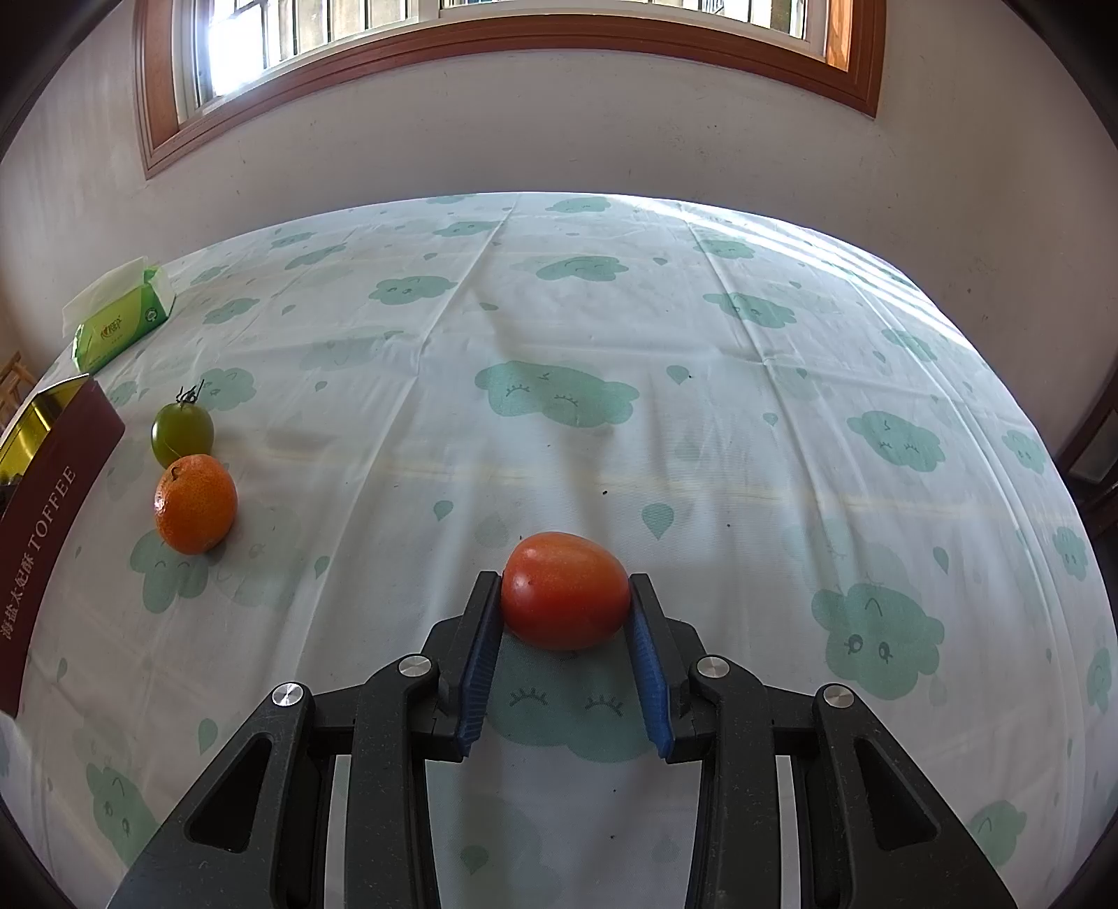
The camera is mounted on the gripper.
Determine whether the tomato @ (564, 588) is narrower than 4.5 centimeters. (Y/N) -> Y
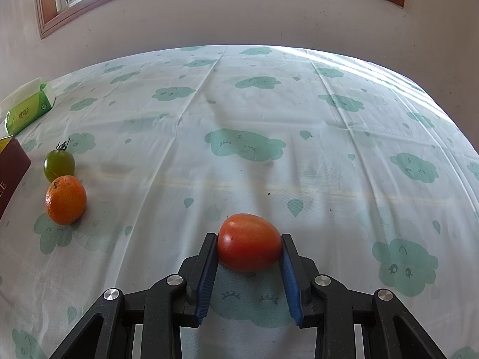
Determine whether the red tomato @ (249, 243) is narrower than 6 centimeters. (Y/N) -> Y
